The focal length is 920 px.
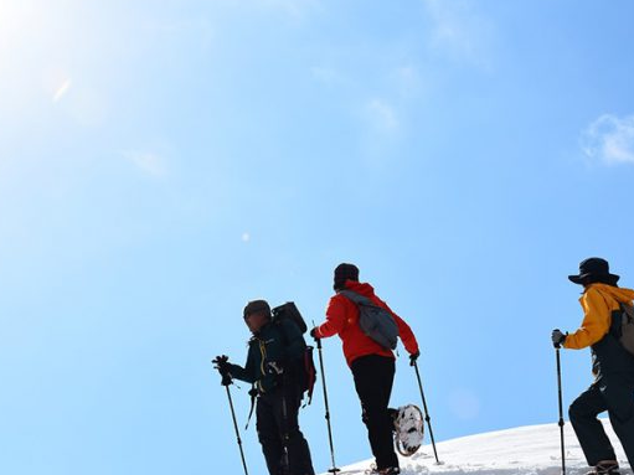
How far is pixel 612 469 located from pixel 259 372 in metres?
3.78

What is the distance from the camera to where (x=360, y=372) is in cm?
882

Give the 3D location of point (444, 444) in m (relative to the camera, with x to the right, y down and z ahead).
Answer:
(1.83, 2.98, 13.03)

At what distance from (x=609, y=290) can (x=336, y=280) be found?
8.84 ft

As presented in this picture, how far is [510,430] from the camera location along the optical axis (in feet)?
41.2

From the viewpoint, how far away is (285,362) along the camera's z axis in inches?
378

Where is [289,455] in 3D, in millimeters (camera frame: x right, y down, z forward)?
(-287, 2308, 9586)

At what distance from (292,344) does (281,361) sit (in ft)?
0.72

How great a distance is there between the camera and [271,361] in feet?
31.4

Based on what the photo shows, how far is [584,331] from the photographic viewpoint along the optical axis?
7.61 meters

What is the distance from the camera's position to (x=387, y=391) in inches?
349

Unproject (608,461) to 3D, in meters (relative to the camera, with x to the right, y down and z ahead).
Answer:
(2.47, 1.91, 7.68)

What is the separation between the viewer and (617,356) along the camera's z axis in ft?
24.8

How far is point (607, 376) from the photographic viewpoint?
756 cm

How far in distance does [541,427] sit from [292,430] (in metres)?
4.27

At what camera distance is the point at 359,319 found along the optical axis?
8.85m
